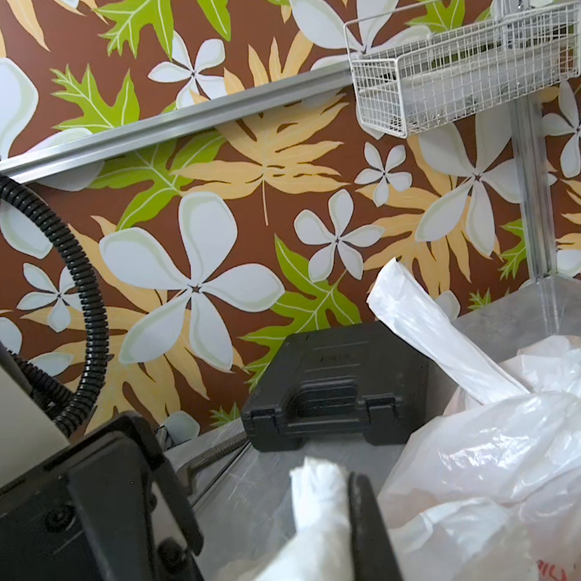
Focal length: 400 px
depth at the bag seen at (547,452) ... 9.3 in.
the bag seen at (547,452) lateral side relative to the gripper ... Right.
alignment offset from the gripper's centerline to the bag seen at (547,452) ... 4.7 in right / 4.2 in down.
